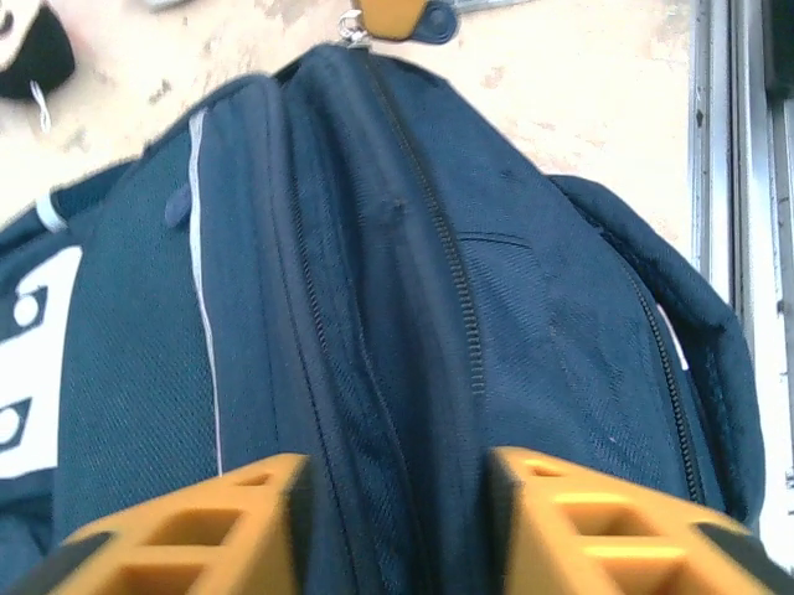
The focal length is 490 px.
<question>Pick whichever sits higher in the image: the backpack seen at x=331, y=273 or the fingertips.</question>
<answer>The backpack seen at x=331, y=273.</answer>
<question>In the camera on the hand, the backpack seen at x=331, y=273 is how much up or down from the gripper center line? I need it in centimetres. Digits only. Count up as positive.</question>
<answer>+2.5</answer>
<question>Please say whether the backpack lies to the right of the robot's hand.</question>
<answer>No.</answer>
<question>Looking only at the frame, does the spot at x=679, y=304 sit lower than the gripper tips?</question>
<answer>No.</answer>
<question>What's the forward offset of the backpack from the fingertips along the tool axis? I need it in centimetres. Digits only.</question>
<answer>4.2</answer>
